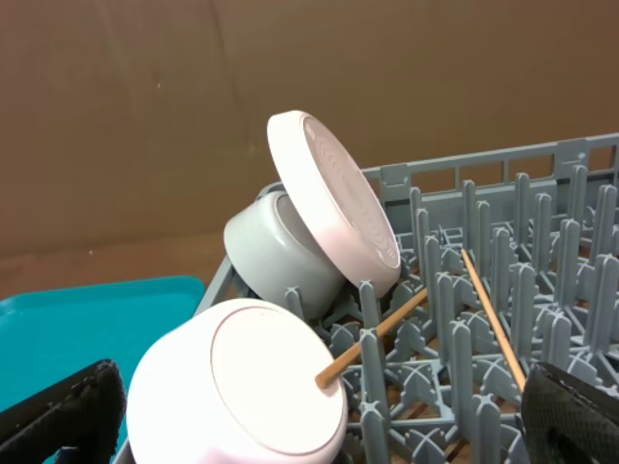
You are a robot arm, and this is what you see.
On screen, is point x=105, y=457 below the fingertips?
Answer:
yes
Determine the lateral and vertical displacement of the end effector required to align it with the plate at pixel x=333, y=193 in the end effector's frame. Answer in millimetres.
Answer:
7 to the right, 32 down
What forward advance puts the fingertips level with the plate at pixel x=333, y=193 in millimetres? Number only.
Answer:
217
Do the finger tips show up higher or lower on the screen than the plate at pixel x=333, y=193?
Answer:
lower
